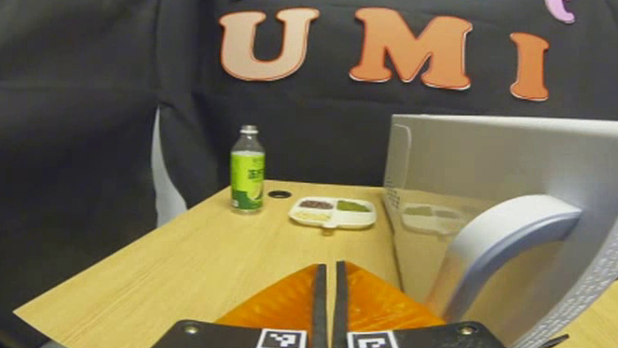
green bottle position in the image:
(247,171)
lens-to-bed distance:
Not found
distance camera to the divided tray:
0.603 m
